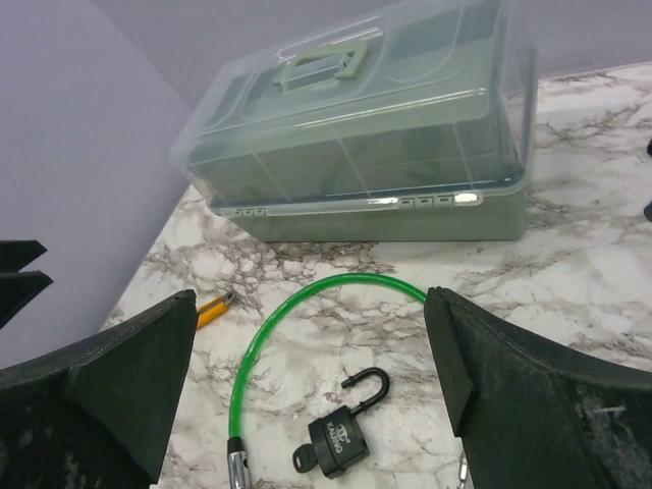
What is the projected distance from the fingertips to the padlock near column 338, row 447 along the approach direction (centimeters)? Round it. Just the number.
2

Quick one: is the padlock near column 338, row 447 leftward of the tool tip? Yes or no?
No

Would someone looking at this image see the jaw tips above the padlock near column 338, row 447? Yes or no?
Yes

